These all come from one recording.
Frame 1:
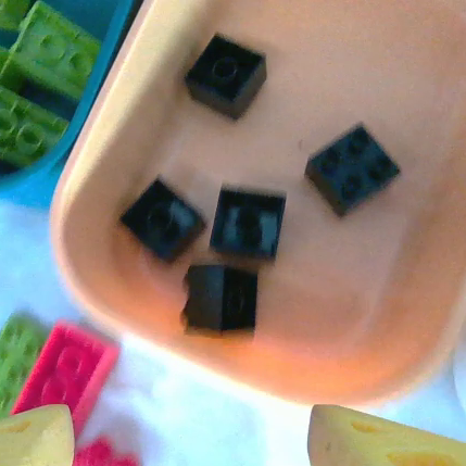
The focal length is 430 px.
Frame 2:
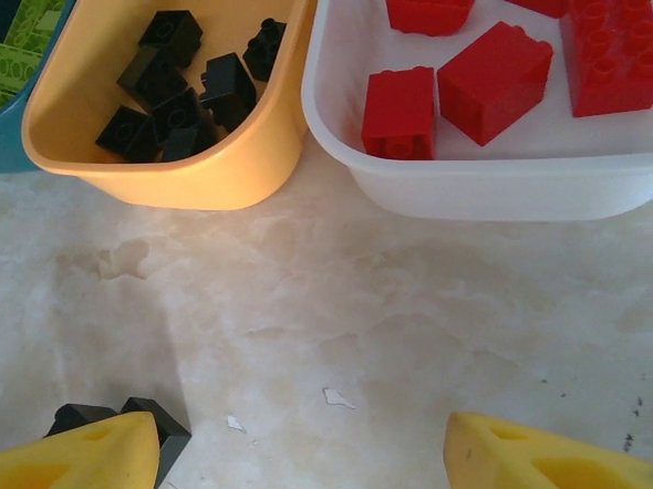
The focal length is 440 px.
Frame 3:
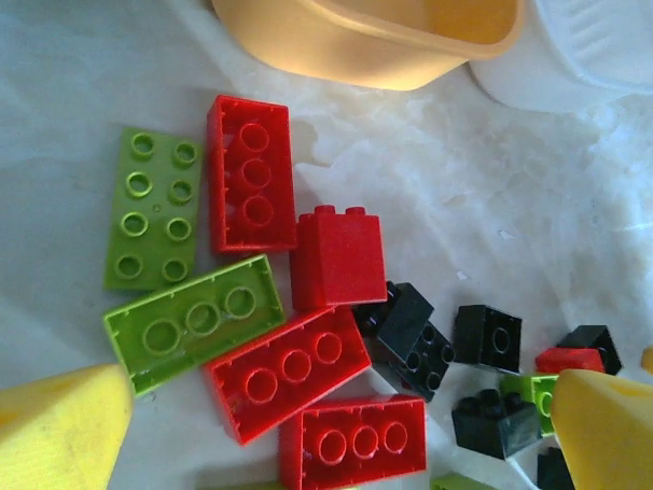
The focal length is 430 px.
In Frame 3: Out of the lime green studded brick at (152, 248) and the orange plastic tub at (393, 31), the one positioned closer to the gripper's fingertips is the lime green studded brick.
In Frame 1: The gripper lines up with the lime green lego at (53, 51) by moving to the left.
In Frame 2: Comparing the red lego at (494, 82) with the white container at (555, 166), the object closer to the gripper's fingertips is the white container.
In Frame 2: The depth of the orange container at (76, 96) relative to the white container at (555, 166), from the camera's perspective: farther.
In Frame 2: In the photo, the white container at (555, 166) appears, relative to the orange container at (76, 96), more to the right.
